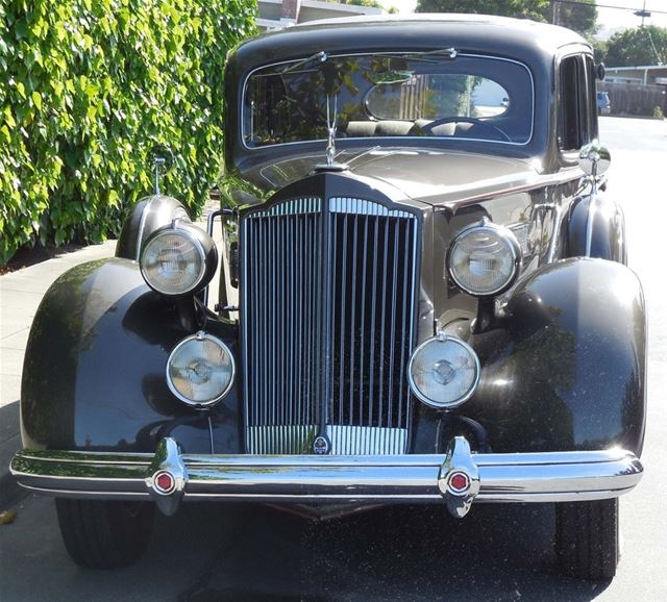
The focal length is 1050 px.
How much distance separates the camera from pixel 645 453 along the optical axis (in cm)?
504

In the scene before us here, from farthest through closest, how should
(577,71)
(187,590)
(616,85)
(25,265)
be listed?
(616,85), (25,265), (577,71), (187,590)

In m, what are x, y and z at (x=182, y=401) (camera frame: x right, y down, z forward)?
(-0.50, 0.33, 3.47)

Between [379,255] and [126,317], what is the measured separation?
3.11 feet

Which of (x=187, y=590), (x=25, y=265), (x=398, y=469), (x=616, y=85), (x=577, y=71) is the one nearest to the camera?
(x=398, y=469)

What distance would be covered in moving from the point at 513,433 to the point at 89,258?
5.84 meters

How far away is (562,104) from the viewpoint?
4867 millimetres

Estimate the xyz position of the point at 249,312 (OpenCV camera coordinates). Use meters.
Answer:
(-0.28, 0.04, 3.57)

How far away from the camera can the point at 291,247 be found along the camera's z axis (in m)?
3.47

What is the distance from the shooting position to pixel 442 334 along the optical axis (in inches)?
131

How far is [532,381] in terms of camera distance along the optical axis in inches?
132

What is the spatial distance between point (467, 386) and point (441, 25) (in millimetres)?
2177

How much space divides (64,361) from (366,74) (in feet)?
6.89

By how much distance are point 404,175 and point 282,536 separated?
1.47 meters

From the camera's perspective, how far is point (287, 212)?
3473mm

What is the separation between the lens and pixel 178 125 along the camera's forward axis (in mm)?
9836

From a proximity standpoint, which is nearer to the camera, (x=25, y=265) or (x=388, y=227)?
(x=388, y=227)

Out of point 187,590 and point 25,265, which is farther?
point 25,265

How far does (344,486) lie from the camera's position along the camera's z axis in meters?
3.06

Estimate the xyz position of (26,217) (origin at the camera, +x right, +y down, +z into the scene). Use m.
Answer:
(-2.10, -0.57, 7.20)

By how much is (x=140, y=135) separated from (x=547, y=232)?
499 centimetres

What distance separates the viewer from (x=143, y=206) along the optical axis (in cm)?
515

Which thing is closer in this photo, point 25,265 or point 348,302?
point 348,302
